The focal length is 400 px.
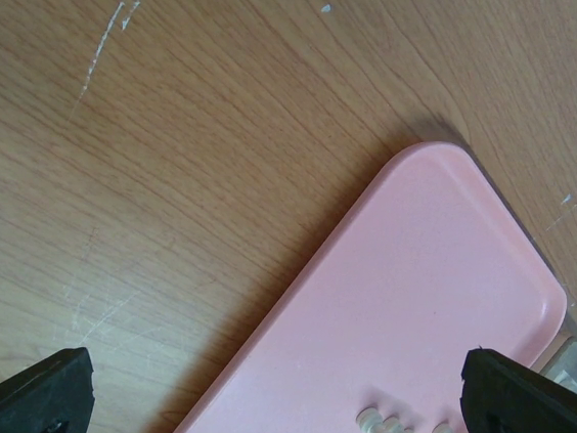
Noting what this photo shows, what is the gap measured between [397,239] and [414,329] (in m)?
0.068

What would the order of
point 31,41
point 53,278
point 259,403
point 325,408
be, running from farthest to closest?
point 325,408 > point 259,403 > point 53,278 > point 31,41

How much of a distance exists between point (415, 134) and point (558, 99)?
10.0 cm

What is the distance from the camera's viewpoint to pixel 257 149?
16.5 centimetres

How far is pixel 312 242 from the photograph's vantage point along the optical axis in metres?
0.193

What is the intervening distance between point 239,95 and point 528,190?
0.631 ft

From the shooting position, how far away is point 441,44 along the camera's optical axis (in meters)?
0.186

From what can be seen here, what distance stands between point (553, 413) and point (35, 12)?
0.162m

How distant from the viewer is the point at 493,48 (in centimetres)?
20.0

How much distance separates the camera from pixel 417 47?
18.1cm

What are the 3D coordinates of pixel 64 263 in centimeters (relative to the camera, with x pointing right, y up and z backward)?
(-8.4, -1.8, -14.7)

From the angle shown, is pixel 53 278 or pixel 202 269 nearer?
pixel 53 278

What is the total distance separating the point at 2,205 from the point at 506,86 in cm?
23.4

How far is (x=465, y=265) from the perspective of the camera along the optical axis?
0.244 m

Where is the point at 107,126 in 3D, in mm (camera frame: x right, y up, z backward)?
(-63, 32, -139)

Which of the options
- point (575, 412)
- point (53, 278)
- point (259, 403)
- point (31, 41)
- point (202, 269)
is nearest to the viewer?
point (575, 412)

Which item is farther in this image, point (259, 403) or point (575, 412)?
point (259, 403)

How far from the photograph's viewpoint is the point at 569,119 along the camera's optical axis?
0.241 meters

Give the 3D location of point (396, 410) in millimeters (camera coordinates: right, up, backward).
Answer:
(72, -130, -265)

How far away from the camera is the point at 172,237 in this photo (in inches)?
6.38

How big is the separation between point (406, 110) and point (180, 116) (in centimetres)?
10.5

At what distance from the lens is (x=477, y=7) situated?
18.8 cm

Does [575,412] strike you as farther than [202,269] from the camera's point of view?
No
